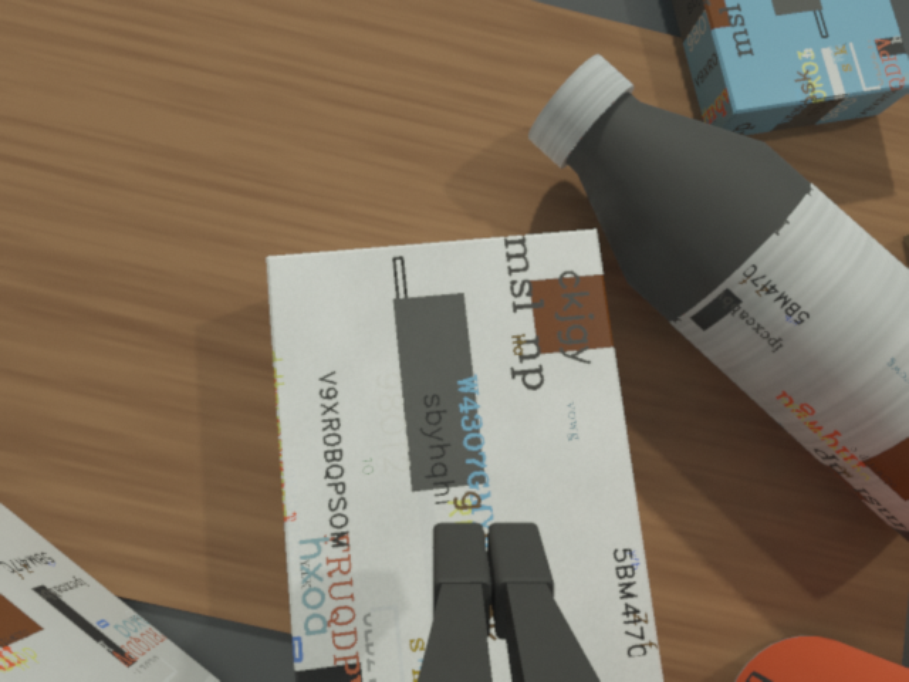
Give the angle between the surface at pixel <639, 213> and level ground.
56 deg.

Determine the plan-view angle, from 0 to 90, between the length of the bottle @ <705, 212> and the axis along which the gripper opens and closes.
44 deg.

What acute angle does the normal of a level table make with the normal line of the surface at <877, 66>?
0 deg.

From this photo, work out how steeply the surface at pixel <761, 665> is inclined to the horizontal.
90 deg.

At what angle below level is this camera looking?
79 deg.

